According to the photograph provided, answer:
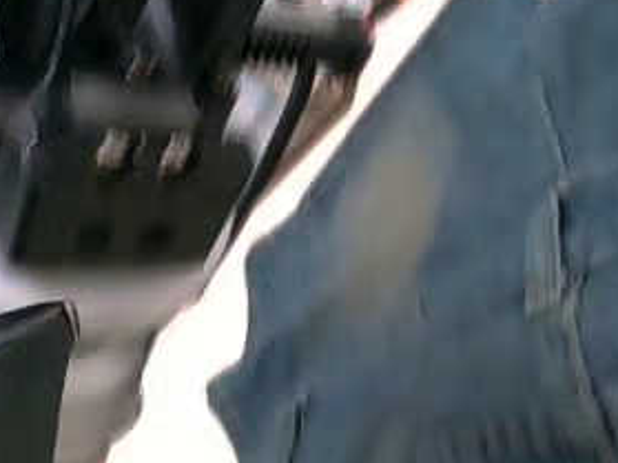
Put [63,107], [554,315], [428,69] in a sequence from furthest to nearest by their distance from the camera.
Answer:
[428,69] > [554,315] > [63,107]

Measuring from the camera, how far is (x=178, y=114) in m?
0.135

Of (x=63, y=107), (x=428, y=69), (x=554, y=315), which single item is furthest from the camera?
(x=428, y=69)

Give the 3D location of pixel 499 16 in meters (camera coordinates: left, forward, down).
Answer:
(-0.105, 0.486, -0.117)

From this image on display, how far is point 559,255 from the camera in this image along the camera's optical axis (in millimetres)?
325

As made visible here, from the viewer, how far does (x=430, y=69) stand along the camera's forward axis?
0.510 metres

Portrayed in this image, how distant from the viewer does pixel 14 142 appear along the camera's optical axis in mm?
130

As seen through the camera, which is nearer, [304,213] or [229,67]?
[229,67]

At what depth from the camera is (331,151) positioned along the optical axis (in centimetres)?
56.3

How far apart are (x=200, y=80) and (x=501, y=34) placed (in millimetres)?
367

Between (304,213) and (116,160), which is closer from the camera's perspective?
(116,160)

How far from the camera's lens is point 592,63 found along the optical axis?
0.377 m

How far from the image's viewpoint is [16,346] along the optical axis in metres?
0.086

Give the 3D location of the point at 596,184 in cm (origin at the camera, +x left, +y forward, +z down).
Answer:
(-11.1, 33.4, -1.8)

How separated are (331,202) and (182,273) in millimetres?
372

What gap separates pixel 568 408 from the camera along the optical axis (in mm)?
275

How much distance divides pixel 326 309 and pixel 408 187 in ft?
0.257

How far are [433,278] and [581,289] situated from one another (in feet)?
0.332

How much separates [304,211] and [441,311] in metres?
0.191

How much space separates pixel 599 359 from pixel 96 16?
20.8 cm

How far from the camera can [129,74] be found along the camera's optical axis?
13.3 centimetres

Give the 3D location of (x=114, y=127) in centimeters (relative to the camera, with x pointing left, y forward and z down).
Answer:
(2.8, 12.9, -1.5)
